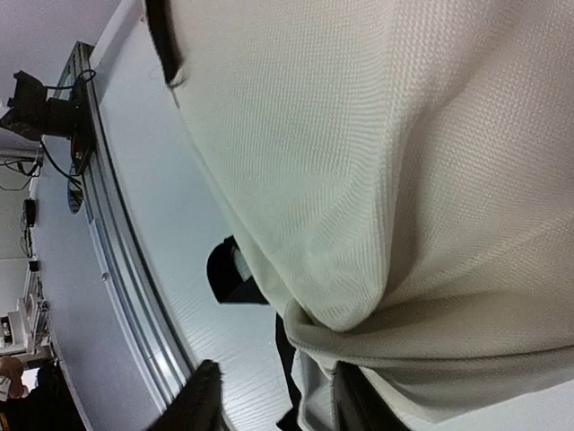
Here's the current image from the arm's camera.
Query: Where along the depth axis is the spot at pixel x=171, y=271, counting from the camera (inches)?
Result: That's 11.7 in.
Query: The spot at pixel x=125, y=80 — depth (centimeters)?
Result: Roughly 37.2 cm.
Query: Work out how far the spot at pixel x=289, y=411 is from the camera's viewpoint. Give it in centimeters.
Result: 21.5 cm, roughly.
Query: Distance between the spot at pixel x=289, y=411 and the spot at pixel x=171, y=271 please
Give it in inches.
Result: It comes to 6.9 in.
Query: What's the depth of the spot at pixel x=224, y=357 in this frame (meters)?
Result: The depth is 0.256 m.
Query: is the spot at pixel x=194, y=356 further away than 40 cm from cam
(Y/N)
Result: N
